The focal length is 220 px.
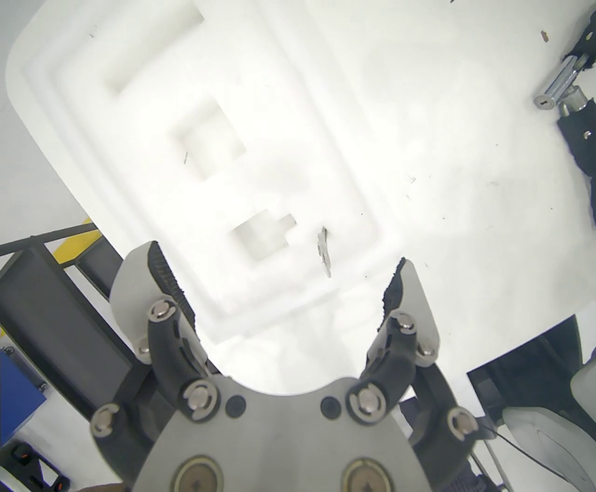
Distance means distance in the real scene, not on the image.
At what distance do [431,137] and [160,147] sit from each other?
23.6 cm

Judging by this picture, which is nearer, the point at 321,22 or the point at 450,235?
the point at 321,22

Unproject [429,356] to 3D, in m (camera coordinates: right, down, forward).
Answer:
(0.053, 0.039, 0.080)

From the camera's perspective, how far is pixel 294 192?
21.2 centimetres

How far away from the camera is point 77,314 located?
56.4cm

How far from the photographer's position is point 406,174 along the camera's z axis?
0.669 feet

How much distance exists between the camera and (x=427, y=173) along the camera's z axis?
0.20 metres

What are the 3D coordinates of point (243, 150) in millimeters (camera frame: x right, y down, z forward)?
(-33, -79, 176)

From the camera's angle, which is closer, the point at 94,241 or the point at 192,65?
the point at 192,65

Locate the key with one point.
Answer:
[325,254]

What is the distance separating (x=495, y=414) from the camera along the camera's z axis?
0.68m

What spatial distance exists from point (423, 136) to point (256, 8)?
17.8 cm

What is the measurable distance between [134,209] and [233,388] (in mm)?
190

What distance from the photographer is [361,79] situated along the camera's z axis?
0.18m

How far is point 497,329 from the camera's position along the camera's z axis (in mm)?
243

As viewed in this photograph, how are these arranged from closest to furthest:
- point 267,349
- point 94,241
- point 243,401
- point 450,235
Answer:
point 243,401 < point 450,235 < point 267,349 < point 94,241

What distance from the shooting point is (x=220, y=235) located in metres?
0.20

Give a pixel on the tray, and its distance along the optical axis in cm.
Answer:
(139,69), 16.4 cm

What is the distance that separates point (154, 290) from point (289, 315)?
182mm
